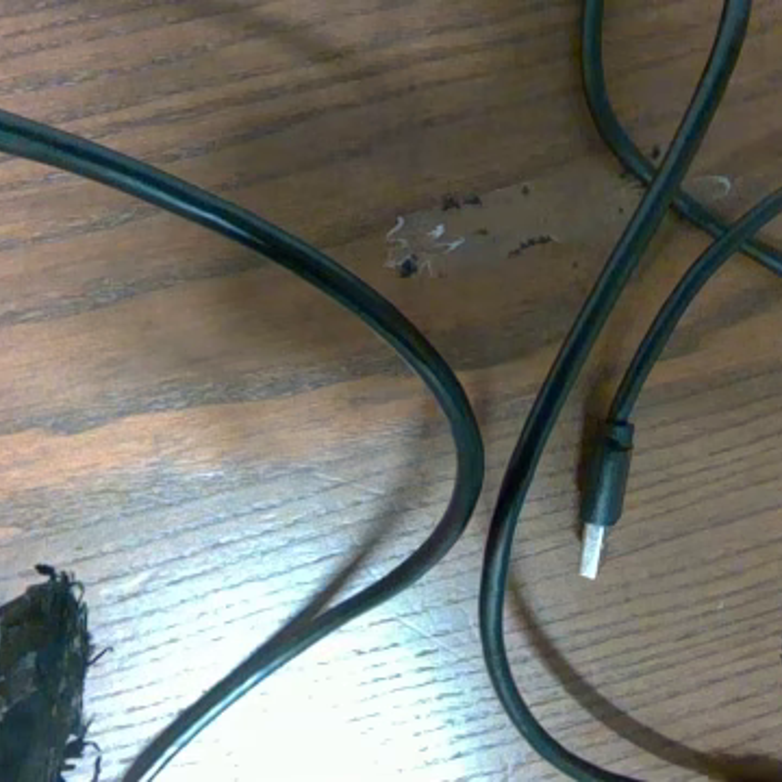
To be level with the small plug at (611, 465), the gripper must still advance 0.066 m.
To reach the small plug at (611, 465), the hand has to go right.
